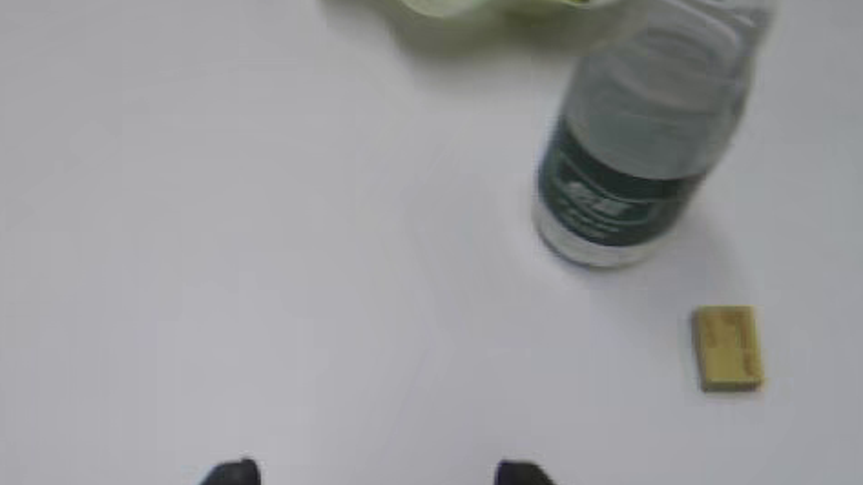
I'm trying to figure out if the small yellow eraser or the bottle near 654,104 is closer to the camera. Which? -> The bottle.
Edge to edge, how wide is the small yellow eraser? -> About 2.1 cm.
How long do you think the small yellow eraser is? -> About 3.1 cm.
